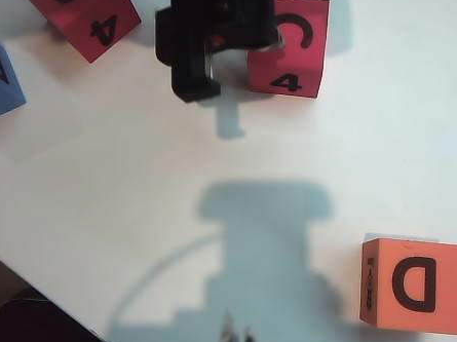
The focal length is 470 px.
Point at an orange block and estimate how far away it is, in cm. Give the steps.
Position in the image: (413, 279)
Endpoints: (409, 330), (417, 242)
Size in the image = sqrt((417 - 409)^2 + (330 - 242)^2) = 88 px
Physical size: about 5.0 cm
Depth = focal length * physical size / size in the image = 470 * 5.0 / 88 = 26.7 cm
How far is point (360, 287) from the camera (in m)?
0.32
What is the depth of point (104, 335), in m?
0.31
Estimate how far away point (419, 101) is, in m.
0.35
